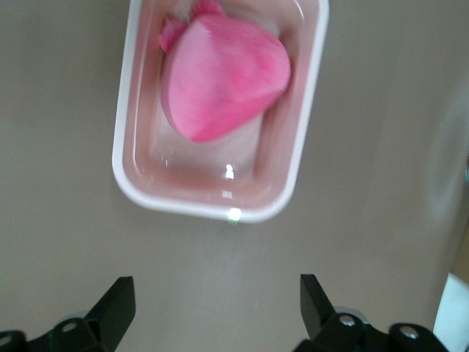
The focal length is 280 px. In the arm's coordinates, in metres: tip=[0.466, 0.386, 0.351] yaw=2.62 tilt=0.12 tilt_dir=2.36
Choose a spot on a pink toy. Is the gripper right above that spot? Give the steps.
Pink toy: at (227, 67)
Spot straight below the gripper: (206, 195)
Gap right in the picture ≈ 0.028 m
Gap up in the picture ≈ 0.165 m
Picture right, in the arm's axes = (cos(yaw), sin(yaw)) = (cos(2.62), sin(2.62)) = (-0.867, 0.498)
Picture up, in the arm's axes = (-sin(yaw), cos(yaw)) = (-0.498, -0.867)
Move = gap right × picture right + gap up × picture up = 0.028 × (-0.867, 0.498) + 0.165 × (-0.498, -0.867) = (-0.106, -0.129) m
Target = tip + move = (0.466, 0.386) + (-0.106, -0.129) = (0.360, 0.257) m
Length of the move = √((-0.106)² + (-0.129)²) = 0.167 m
Lined up (within 0.02 m)? 0.167 ≥ 0.02, so no
